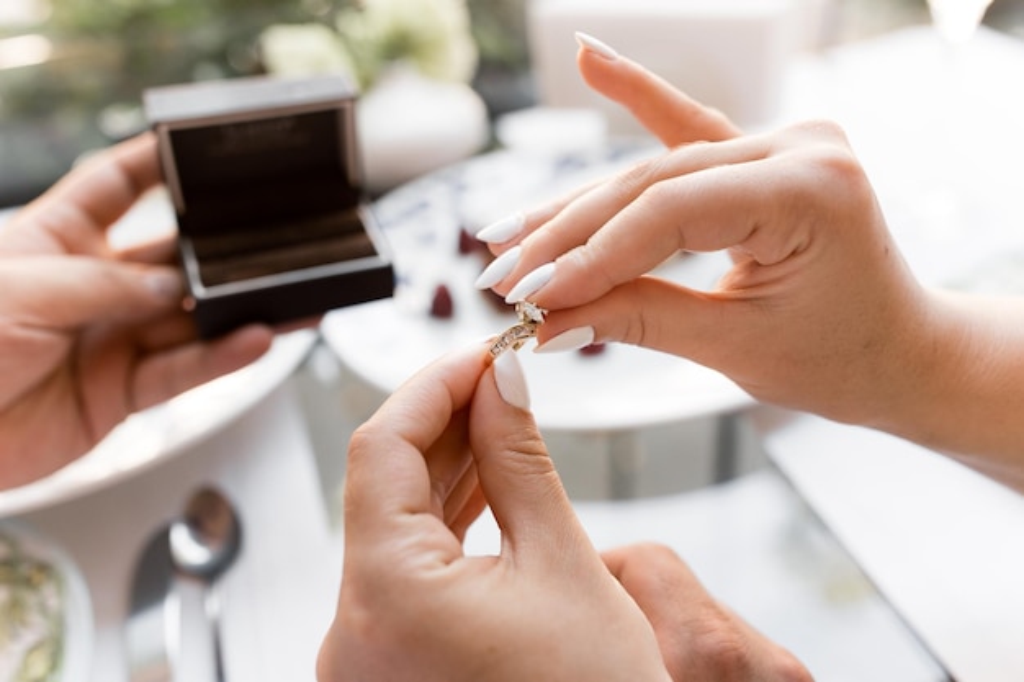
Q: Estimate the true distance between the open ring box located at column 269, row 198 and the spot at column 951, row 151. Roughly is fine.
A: 28 centimeters.
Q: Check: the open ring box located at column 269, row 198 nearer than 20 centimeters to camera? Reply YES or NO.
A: NO.
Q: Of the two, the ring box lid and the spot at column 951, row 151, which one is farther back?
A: The spot at column 951, row 151.
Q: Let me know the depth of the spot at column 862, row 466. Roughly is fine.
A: 42 centimeters.
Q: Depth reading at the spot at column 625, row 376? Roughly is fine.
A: 45 centimeters.
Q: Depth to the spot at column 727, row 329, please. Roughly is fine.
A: 35 centimeters.
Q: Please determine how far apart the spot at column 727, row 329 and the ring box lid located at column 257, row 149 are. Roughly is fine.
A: 18 centimeters.
